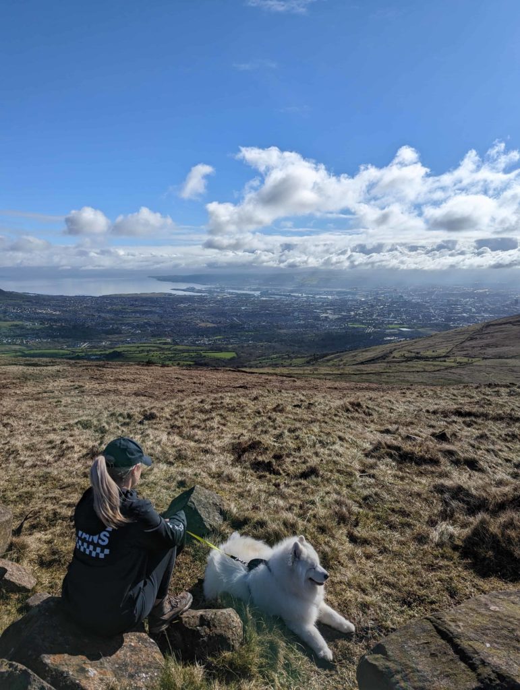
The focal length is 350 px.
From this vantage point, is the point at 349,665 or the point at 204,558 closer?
the point at 349,665

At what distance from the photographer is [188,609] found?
4.75m

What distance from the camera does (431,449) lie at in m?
11.7

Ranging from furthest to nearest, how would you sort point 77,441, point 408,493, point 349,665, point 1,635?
point 77,441
point 408,493
point 349,665
point 1,635

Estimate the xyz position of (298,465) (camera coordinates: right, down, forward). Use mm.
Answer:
(1176, 3681, 10781)

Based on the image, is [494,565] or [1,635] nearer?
[1,635]

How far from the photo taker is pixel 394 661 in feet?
11.5

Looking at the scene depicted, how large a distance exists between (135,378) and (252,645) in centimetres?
2990

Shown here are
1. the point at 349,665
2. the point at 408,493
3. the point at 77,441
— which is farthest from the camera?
the point at 77,441

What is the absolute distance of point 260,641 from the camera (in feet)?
14.0

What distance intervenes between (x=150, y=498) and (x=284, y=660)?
526 centimetres

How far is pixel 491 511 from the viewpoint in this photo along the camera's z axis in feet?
25.4

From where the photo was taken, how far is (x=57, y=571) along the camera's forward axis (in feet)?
19.4

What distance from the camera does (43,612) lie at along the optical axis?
3629mm

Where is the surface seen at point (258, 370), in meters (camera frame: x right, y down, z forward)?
(-0.20, 3.76, 52.38)

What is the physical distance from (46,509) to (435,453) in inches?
432

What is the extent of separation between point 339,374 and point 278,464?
37632 mm

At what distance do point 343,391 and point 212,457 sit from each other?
17.5 m

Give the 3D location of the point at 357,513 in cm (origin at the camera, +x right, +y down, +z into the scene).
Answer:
(218, 377, 787)

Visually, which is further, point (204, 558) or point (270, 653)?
point (204, 558)

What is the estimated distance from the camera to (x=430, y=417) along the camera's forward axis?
16.9 m

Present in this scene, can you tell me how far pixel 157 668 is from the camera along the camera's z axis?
11.7 ft

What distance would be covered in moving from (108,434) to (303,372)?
40170mm
